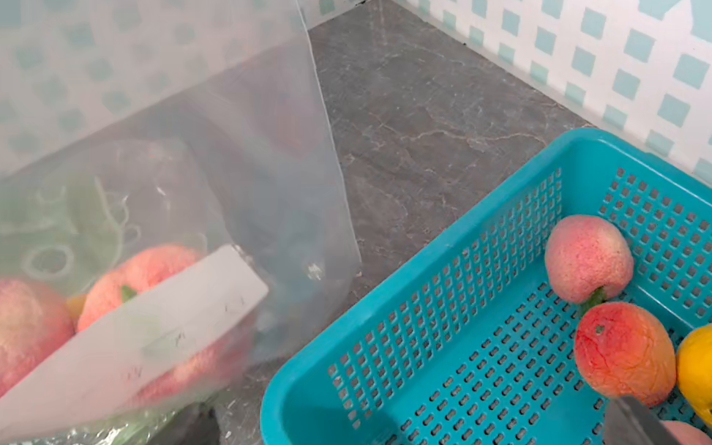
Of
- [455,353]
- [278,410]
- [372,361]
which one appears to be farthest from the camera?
[455,353]

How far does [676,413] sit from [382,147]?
0.379 metres

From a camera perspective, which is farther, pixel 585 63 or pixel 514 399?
pixel 585 63

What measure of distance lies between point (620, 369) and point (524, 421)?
0.084m

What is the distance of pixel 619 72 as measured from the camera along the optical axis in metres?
0.550

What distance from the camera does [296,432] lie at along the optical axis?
1.054 feet

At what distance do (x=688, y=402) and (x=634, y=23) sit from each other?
0.368 m

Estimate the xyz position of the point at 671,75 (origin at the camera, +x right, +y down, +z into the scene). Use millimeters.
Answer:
(352, -153, 499)

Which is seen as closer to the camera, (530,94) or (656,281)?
(656,281)

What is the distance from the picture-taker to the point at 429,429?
1.296 ft

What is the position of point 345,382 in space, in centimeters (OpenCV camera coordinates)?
(-0.5, 10.1, 35.6)

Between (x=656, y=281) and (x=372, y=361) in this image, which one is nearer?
(x=372, y=361)

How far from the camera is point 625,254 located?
1.289ft

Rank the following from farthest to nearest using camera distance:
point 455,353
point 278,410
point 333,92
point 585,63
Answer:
point 333,92
point 585,63
point 455,353
point 278,410

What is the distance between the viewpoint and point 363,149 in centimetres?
59.2

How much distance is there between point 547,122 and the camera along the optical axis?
1.905 feet

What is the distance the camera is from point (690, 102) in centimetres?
49.8

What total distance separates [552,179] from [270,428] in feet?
0.941

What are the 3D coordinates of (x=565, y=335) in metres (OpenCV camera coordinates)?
(0.184, 0.090, 0.422)

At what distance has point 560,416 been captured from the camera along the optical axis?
387 millimetres

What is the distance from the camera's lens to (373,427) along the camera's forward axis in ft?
1.309

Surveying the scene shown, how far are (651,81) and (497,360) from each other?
355mm

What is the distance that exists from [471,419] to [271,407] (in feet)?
0.550
